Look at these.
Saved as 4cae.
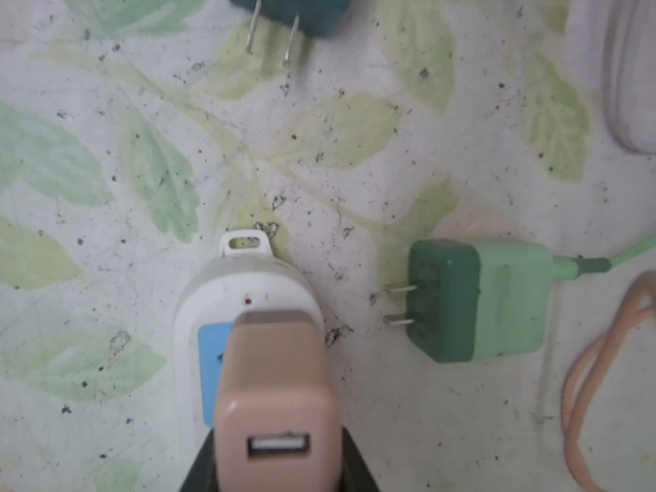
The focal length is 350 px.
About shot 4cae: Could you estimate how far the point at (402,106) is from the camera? 5.6 inches
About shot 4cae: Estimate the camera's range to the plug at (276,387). 2.7 inches
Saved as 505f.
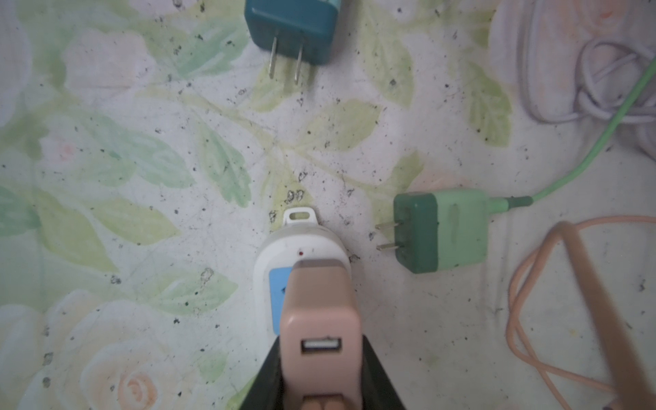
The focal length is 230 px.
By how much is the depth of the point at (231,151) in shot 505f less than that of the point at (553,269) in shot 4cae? 0.8 inches
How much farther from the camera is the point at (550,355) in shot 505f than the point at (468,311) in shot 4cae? 1.7 inches
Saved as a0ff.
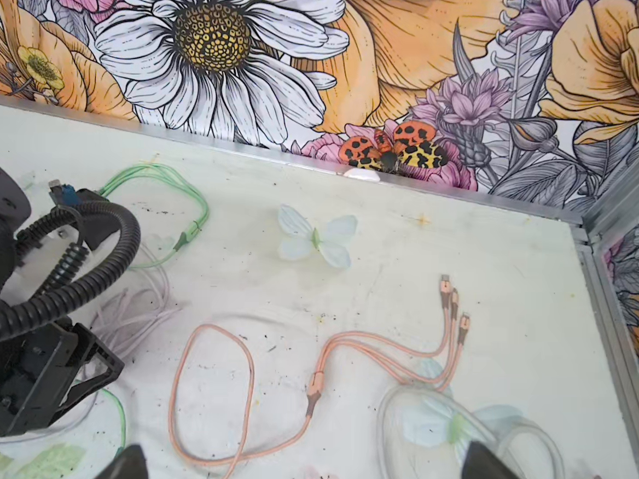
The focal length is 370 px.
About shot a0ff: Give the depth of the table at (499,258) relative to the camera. 18.5 inches
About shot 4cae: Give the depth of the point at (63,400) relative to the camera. 4.9 inches
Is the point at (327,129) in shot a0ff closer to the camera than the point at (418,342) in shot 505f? no
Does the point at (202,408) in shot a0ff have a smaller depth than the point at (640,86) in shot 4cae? no
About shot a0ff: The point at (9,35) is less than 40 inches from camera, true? yes
